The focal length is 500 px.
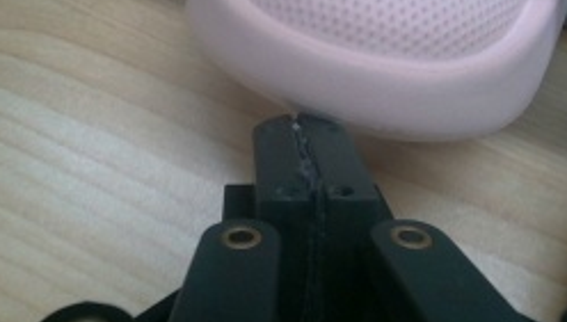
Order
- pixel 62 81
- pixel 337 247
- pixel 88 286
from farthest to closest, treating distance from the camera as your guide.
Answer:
pixel 62 81
pixel 88 286
pixel 337 247

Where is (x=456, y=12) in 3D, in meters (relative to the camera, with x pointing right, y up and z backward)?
(0.029, 0.025, -0.084)

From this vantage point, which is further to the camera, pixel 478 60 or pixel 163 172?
pixel 163 172

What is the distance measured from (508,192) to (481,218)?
1.1cm

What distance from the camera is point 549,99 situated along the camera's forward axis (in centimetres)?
14.4

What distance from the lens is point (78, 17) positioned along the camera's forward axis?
6.00 inches

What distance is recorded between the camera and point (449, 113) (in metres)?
0.083

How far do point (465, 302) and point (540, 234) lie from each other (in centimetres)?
8.1

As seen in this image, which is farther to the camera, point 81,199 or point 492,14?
point 81,199

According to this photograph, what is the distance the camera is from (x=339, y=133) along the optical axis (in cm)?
8.7

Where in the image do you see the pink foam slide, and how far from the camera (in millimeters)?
(392, 3), 84 millimeters

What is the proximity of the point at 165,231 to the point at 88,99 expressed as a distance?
0.047 metres

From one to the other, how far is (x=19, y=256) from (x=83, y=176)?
0.025m

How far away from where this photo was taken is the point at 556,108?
0.143 meters

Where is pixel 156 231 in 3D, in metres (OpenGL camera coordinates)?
(-0.032, -0.018, -0.124)

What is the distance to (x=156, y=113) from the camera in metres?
0.138

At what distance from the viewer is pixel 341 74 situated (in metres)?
0.084

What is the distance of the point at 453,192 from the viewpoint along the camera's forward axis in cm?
13.1
